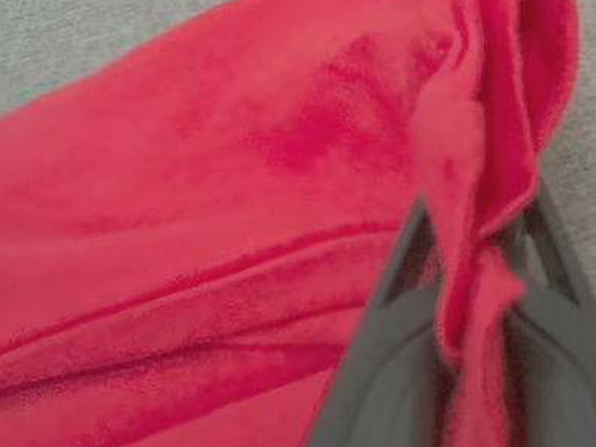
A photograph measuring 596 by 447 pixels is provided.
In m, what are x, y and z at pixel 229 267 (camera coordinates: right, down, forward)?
(-0.012, 0.008, 0.144)

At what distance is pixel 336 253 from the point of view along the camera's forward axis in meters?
0.14

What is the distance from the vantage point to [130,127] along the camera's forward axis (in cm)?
17.8

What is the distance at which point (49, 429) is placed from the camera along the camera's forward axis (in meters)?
0.15

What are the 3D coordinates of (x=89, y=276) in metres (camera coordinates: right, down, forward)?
(-0.037, 0.009, 0.154)

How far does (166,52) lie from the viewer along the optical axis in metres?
0.18

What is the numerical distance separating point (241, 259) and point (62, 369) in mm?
38

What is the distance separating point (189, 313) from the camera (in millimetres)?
146

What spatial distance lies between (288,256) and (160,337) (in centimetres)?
2.7

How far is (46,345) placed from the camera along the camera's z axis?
15.1cm

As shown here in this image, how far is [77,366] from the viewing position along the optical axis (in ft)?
0.50

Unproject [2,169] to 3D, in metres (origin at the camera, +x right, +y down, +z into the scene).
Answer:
(-0.062, -0.012, 0.185)

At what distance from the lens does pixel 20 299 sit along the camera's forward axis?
15.8cm

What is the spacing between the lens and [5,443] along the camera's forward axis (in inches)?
5.85
